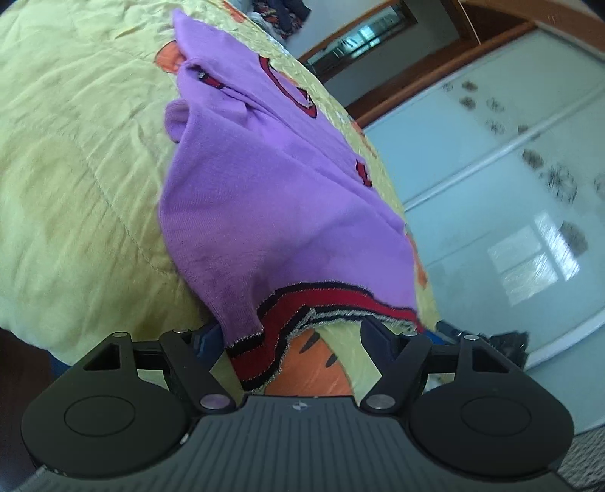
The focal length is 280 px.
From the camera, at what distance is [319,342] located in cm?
20.9

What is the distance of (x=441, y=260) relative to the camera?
912 millimetres

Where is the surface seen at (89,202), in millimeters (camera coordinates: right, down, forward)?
(-108, -26, 115)

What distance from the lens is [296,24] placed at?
1693mm

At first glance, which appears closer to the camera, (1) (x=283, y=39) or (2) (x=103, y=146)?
(2) (x=103, y=146)

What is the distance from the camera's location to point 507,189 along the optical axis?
0.82m

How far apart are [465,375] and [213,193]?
0.533 feet

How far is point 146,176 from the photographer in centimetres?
15.2

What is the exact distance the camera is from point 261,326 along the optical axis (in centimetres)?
16.9

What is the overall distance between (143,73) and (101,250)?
0.17 metres

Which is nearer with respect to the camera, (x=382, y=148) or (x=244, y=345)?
(x=244, y=345)

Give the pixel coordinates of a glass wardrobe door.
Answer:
(510, 181)

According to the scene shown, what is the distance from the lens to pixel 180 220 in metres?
0.15

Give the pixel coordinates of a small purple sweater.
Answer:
(257, 181)

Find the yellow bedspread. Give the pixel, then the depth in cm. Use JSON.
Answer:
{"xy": [76, 170], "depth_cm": 11.2}

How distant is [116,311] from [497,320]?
96.1cm

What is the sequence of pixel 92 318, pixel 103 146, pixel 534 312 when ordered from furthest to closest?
pixel 534 312 → pixel 103 146 → pixel 92 318

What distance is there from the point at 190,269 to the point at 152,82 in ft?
0.58

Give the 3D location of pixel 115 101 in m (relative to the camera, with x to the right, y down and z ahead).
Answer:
(-0.131, -0.109, 0.149)

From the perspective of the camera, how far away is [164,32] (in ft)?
0.74
